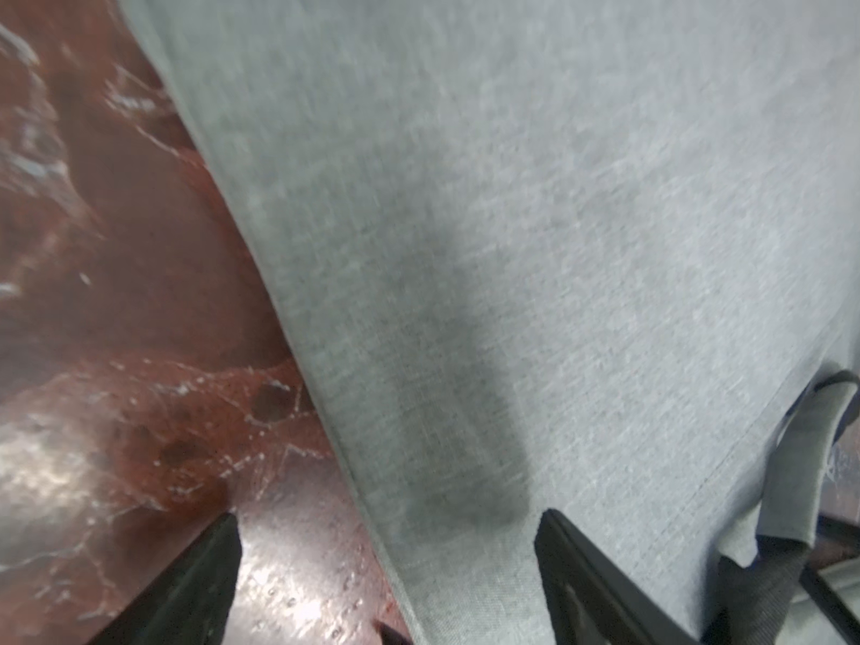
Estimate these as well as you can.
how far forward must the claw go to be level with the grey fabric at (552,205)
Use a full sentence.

Projected onto the approach axis, the distance from the fingertips to the grey fabric at (552,205) comes to 0.038 m.

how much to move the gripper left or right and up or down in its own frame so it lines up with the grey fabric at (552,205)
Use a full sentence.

Move the gripper 0.044 m to the right and 0.070 m up.

